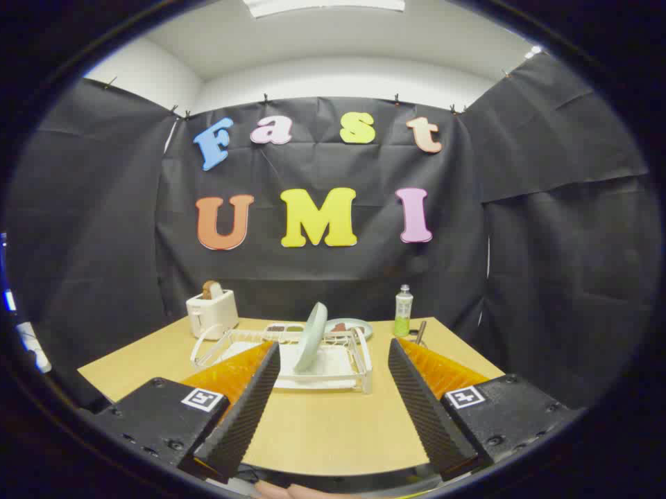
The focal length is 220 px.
Range to pixel [450, 381]? (in centimetres) Leave out the unit.
7.8
Range to the white toaster at [211, 312]? (in centimetres) Leave out the unit.
64.0
Range to pixel [329, 236]? (in centimetres) Leave out the unit.
102.9
Range to pixel [379, 266]? (in centimetres) Leave out the unit.
102.6
